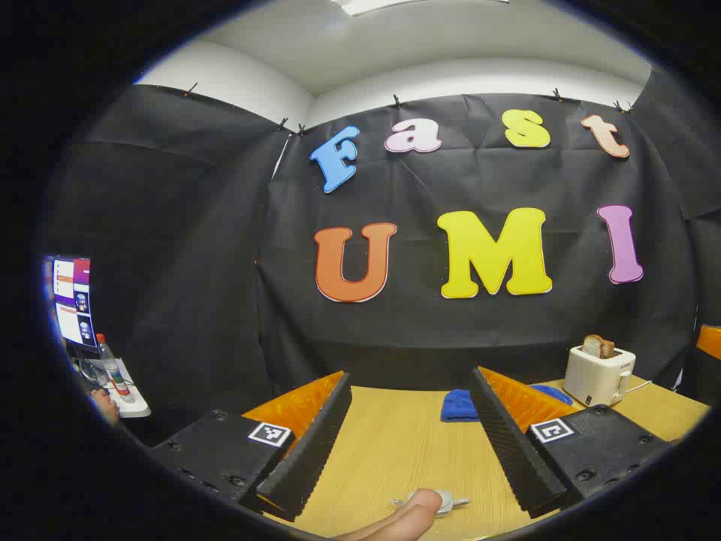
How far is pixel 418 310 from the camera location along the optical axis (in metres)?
0.664

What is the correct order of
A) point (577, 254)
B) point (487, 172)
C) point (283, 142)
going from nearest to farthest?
point (577, 254)
point (487, 172)
point (283, 142)

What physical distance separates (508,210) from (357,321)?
1.999 ft

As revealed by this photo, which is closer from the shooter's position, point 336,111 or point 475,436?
point 475,436

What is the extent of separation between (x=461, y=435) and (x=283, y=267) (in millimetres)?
805

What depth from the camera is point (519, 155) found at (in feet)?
1.944

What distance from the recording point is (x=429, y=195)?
712 mm

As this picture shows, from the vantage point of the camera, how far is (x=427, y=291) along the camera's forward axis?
0.665 meters

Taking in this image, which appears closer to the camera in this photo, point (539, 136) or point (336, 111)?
point (539, 136)

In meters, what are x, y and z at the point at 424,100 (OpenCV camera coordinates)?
(0.239, -0.894, 0.812)

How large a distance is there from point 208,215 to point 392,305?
758 mm

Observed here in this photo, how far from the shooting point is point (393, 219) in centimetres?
76.0

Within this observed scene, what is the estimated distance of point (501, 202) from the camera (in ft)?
1.993

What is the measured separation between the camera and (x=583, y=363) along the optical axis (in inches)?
13.15

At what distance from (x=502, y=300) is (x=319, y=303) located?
1.886ft

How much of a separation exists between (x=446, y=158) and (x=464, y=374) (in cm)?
80.3

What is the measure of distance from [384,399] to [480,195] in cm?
75.7

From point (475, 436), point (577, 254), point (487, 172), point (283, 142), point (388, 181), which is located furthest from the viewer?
point (283, 142)

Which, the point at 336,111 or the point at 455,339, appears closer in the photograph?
the point at 455,339

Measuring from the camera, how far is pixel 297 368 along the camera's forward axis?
0.811 meters

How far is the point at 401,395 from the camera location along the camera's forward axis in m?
0.615

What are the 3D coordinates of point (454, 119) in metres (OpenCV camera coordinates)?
(0.340, -0.701, 0.735)

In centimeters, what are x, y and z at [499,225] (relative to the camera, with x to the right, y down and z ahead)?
(39.7, -15.3, 60.2)
